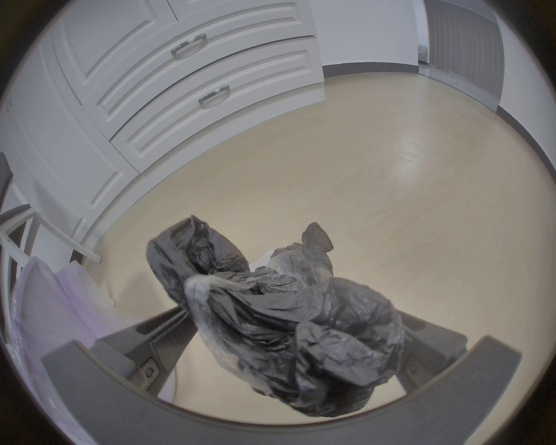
Can you estimate how far the surface at [221, 158] is from the surface at [392, 242]?
Options: 308 millimetres | 482 millimetres | 197 millimetres | 754 millimetres
482 millimetres
Which of these two is further from the camera: the surface at [173, 187], the surface at [168, 301]?
Options: the surface at [168, 301] | the surface at [173, 187]
the surface at [173, 187]
In this image, which is closer: the surface at [221, 158] or the surface at [151, 182]?
Options: the surface at [151, 182] | the surface at [221, 158]
the surface at [221, 158]
Camera-to-surface at [199, 157] range?
Options: 506 millimetres | 114 millimetres | 54 millimetres | 240 millimetres
506 millimetres
